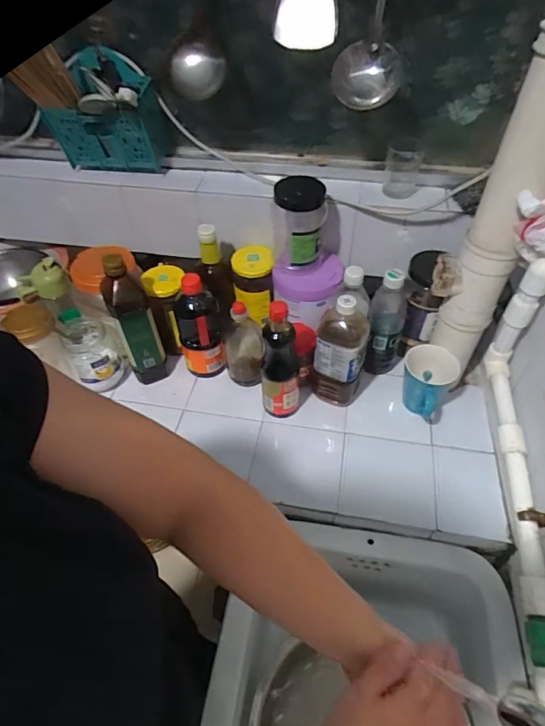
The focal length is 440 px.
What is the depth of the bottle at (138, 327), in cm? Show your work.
Opposite edges: (105, 255), (160, 380)
True span ≈ 24.7 cm
Span in pixels = sqrt((160 - 105)^2 + (380 - 255)^2) = 137 px
Distance from the camera = focal length * true span / span in pixels = 440 * 24.7 / 137 = 79.3 cm
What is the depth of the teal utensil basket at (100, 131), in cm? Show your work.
Opposite edges: (40, 113), (162, 114)
True span ≈ 21.5 cm
Span in pixels = sqrt((162 - 40)^2 + (114 - 113)^2) = 122 px
Distance from the camera = focal length * true span / span in pixels = 440 * 21.5 / 122 = 77.5 cm
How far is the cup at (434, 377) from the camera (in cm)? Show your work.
Opposite edges: (428, 344), (428, 421)
True span ≈ 13.5 cm
Span in pixels = 421 - 344 = 77 px
Distance from the camera = focal length * true span / span in pixels = 440 * 13.5 / 77 = 77.1 cm
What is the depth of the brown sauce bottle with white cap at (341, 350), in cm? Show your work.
Opposite edges: (350, 294), (329, 403)
True span ≈ 19.2 cm
Span in pixels = sqrt((350 - 329)^2 + (403 - 294)^2) = 111 px
Distance from the camera = focal length * true span / span in pixels = 440 * 19.2 / 111 = 76.1 cm
